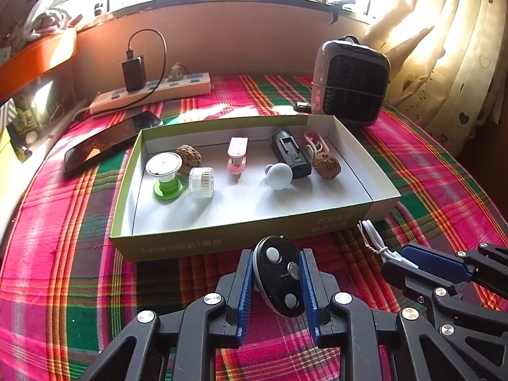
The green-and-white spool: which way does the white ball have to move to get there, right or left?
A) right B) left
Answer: B
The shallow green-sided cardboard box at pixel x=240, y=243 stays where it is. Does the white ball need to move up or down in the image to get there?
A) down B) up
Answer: A
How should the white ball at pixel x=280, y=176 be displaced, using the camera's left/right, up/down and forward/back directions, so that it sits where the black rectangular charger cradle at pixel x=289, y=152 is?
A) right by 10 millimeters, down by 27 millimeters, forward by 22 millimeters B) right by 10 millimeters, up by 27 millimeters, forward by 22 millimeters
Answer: B
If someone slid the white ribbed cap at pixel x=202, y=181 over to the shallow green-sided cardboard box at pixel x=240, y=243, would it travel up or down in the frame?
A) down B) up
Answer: A
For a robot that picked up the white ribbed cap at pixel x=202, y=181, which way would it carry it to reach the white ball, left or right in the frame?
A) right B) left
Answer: A
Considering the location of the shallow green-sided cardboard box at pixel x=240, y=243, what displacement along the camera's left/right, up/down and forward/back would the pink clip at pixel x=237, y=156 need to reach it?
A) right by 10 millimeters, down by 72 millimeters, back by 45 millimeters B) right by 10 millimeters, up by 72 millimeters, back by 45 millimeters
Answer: A
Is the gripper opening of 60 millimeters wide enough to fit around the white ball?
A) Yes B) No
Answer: A
